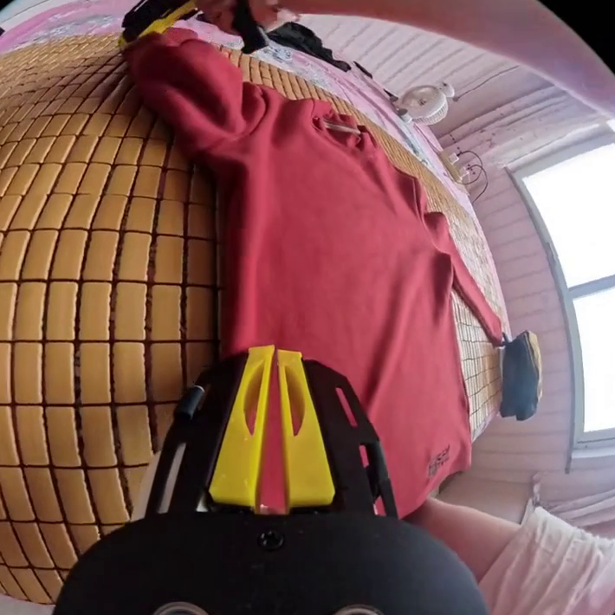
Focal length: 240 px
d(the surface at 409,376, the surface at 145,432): 31.7 cm
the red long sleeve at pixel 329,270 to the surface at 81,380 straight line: 25.0 cm
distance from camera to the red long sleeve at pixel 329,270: 27.2 cm
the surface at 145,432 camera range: 12.6 cm
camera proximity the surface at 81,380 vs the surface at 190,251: The surface at 81,380
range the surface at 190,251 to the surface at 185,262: 1.1 cm
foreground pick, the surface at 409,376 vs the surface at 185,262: The surface at 185,262
